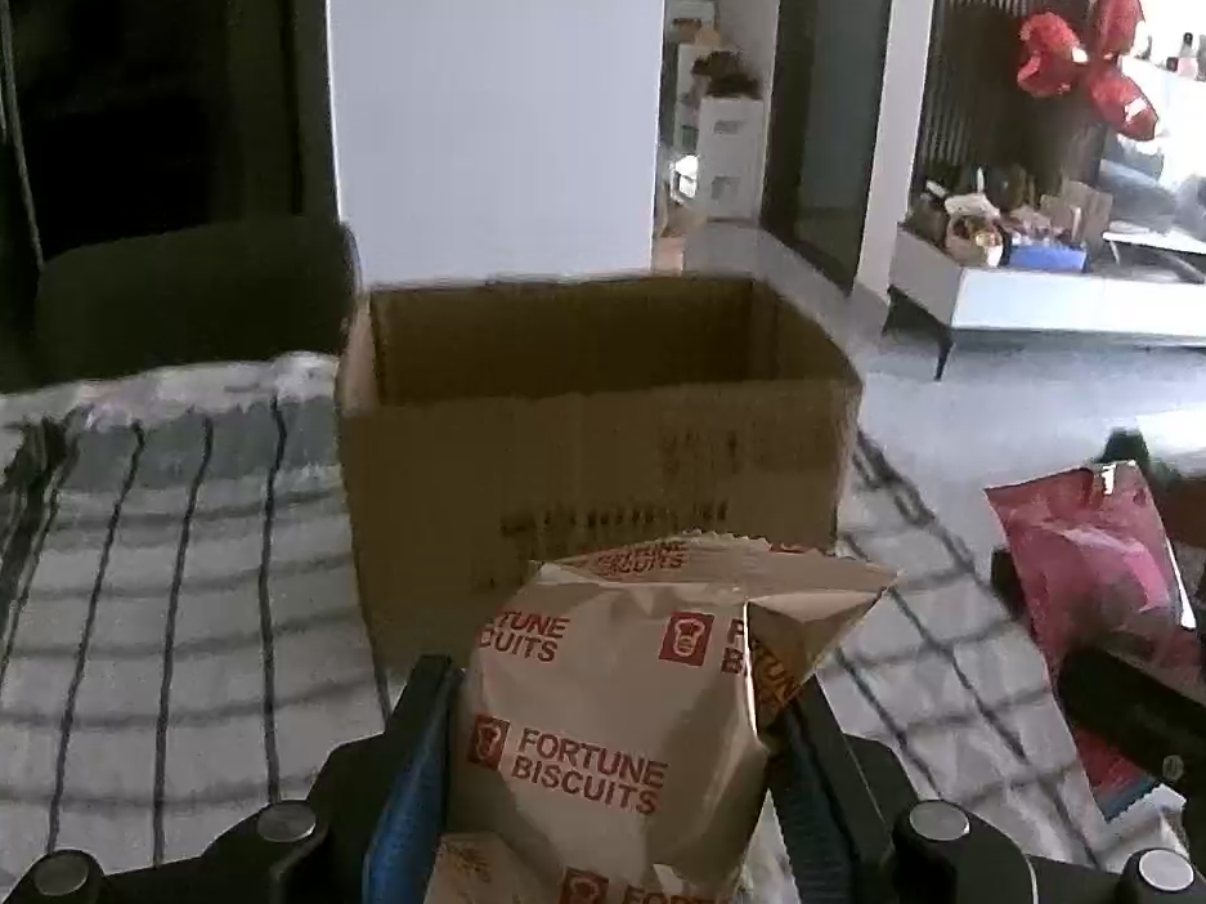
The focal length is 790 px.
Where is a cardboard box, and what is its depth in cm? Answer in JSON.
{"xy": [515, 425], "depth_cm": 31.2}
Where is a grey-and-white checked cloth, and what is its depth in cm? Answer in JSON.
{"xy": [143, 657], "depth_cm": 37.6}
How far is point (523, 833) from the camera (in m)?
0.098
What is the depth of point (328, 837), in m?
0.074
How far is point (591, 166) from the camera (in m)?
1.389
